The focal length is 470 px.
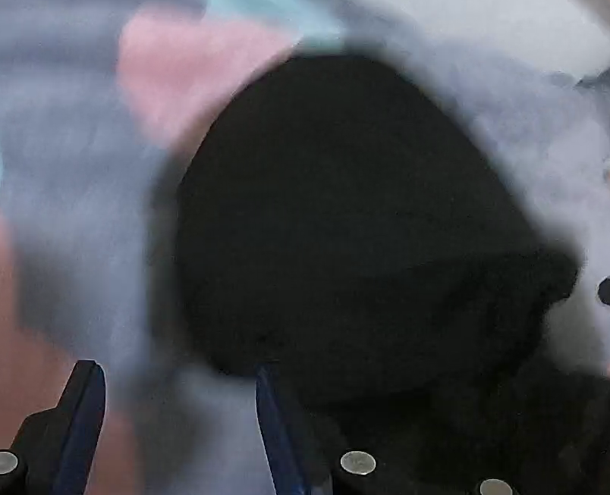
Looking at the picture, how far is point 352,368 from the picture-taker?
188 mm

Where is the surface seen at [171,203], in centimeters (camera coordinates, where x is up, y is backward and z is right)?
(2.1, -21.3, -6.3)

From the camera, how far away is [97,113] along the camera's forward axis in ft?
0.70

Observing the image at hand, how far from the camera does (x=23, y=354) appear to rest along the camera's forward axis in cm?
14.5

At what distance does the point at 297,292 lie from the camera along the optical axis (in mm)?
191

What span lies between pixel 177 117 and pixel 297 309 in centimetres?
12.7

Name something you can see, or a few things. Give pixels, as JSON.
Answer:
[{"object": "black hooded garment", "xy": [347, 226]}]

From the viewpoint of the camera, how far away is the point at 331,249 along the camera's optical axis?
8.05 inches

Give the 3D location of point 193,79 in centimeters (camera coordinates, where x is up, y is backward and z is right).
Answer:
(9.9, -25.8, -6.2)

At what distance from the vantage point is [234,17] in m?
0.30

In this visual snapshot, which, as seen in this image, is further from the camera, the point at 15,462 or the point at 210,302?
the point at 210,302

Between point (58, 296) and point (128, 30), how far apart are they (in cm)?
17.2

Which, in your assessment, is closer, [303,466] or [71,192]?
[303,466]

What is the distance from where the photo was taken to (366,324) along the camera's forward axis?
19.8cm

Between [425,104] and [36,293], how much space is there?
0.25 m

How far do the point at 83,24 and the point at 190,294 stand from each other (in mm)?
176

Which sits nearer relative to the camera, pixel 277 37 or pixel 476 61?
pixel 277 37

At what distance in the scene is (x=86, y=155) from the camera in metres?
0.20
